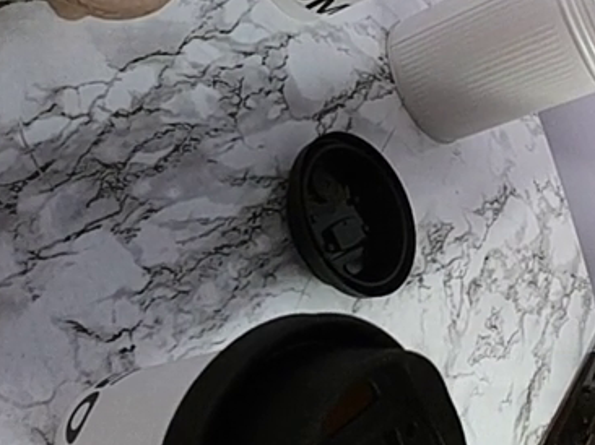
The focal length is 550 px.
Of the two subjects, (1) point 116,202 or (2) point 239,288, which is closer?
(1) point 116,202

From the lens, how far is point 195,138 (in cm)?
24.7

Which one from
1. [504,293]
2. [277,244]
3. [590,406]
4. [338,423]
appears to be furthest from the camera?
[590,406]

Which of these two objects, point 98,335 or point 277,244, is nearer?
point 98,335

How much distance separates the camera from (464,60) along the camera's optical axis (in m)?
0.345

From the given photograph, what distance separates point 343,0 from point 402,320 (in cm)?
19.2

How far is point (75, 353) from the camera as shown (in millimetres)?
186

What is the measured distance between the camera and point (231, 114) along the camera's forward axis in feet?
0.873

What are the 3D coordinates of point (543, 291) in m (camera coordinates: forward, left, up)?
(0.495, -0.239, -0.070)

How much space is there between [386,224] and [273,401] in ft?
0.726

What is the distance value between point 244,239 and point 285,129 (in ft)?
0.228

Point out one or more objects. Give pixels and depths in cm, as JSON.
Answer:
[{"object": "white ribbed cylinder", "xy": [498, 56], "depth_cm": 32.8}, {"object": "loose round black plastic lid", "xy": [351, 213], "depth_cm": 30.8}]

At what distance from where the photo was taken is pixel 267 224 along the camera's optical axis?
26.7 centimetres

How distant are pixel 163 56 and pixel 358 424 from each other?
0.195m

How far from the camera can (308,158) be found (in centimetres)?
27.2

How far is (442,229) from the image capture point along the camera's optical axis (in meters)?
0.382

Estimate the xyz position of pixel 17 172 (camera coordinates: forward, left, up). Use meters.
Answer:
(0.185, 0.104, 0.017)

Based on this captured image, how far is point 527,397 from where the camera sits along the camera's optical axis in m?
0.423
